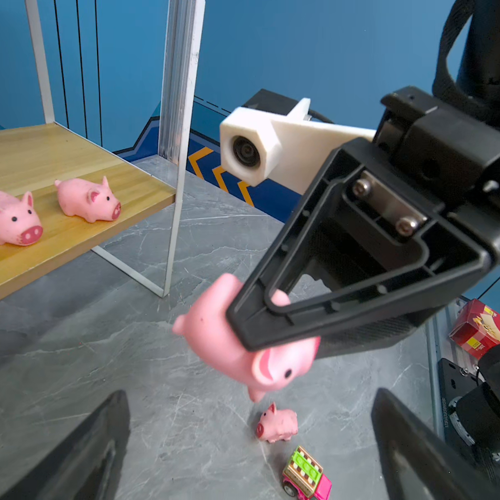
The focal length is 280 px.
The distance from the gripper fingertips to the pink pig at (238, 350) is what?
2.0 cm
